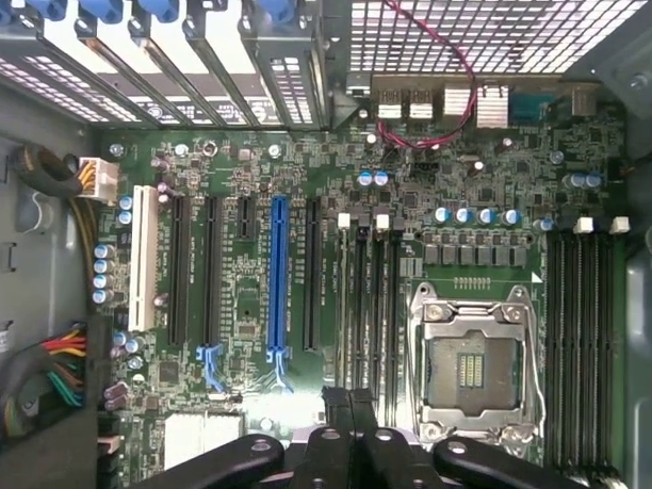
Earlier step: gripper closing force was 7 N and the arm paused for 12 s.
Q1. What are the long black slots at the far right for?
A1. They hold a computer's memory (RAM) modules.

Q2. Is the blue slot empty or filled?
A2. Empty.

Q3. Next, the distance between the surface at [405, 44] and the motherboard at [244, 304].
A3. 16.7 cm

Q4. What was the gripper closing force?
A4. 7 N

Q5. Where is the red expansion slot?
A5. There's no red one; the coloured slot is blue.

